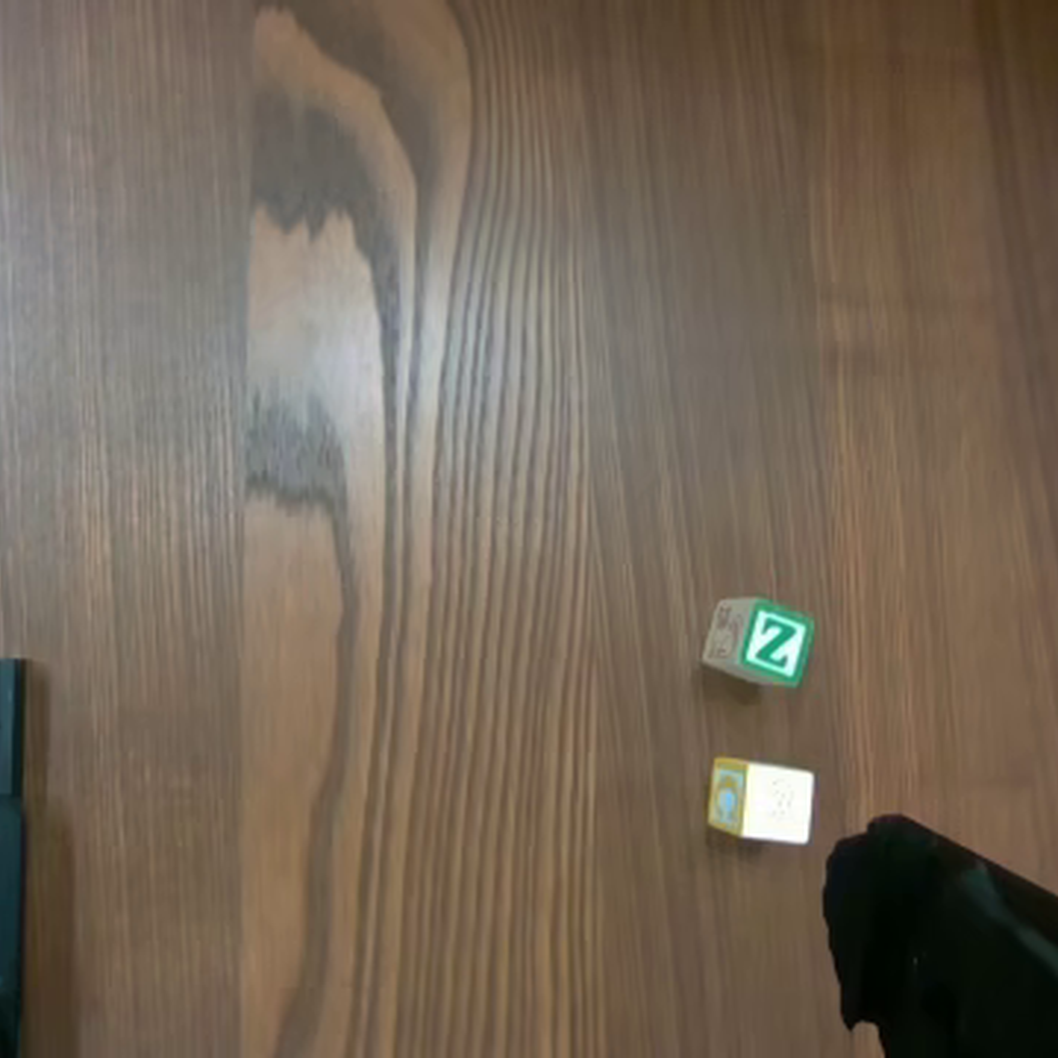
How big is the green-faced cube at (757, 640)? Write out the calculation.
Actual span ≈ 3.9 cm
Endpoints: (712, 628), (806, 653)
Span in pixels = sqrt((806 - 712)^2 + (653 - 628)^2) = 97 px
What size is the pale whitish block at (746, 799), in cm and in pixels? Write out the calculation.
Actual span ≈ 4.2 cm
Endpoints: (709, 793), (813, 811)
Span in pixels = sqrt((813 - 709)^2 + (811 - 793)^2) = 106 px
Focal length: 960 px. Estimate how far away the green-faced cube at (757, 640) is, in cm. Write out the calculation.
Depth = focal length * actual span / span in pixels = 960 * 3.9 / 97 = 38.6 cm
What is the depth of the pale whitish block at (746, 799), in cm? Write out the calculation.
Depth = focal length * actual span / span in pixels = 960 * 4.2 / 106 = 38.0 cm
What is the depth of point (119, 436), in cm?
39.2
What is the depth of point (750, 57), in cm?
46.8
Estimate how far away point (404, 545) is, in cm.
40.8
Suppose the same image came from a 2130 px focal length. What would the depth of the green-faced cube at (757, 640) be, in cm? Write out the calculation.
Depth = focal length * actual span / span in pixels = 2130 * 3.9 / 97 = 85.6 cm
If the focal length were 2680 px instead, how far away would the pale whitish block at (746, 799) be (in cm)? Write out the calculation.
Depth = focal length * actual span / span in pixels = 2680 * 4.2 / 106 = 106.2 cm
